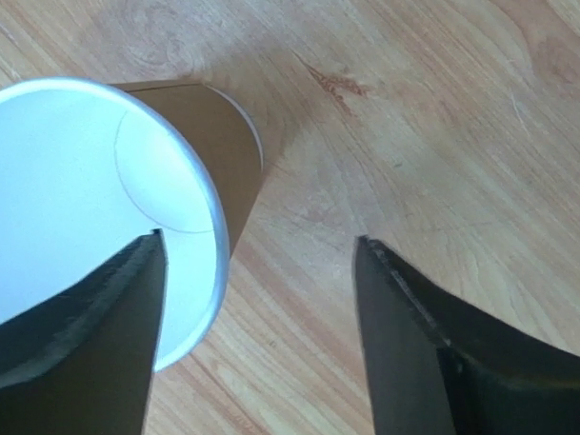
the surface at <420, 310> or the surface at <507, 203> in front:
surface at <420, 310>
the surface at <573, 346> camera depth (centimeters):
24.5
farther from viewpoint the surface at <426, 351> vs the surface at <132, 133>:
surface at <132, 133>
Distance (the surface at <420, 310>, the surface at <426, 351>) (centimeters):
1.0
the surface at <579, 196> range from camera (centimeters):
22.4
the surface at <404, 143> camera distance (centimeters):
23.1
